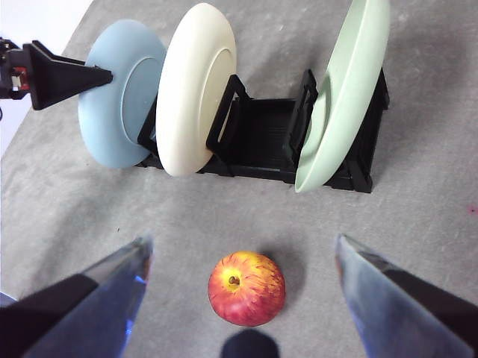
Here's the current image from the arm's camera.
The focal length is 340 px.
Q1. Operator question: how far should I jog the arm left/right and up/down to center on the pale green plate at (347, 89), in millimeters? Format: JSON Count right and down as positive.
A1. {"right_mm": 69, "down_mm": -46}

Q2. how much do we translate the arm in the plane normal to the approach direction to target the cream-white plate at (196, 83)
I need it in millimeters. Format: JSON Use signs: + is right and down.
A2. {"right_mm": -46, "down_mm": -40}

Q3. the move, not forward, that aims the claw at the dark red apple at (246, 289), in millimeters? Format: JSON Positive means right and down.
A3. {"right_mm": 2, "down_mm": 137}

Q4. Would moving the gripper 270 millimeters in its pointing direction leave it still before the pale green plate at (347, 89)? Format: JSON
A4. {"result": false}

Q5. From the wrist cam's point of view, where is the blue plate at (123, 97) relative to the gripper's aim, horizontally and vertically, in millimeters? Format: JSON Positive means right and down.
A5. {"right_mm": -150, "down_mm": -14}

Q6. gripper axis vs the black plate rack at (261, 134): inside 26 millimeters? Format: JSON
A6. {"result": false}

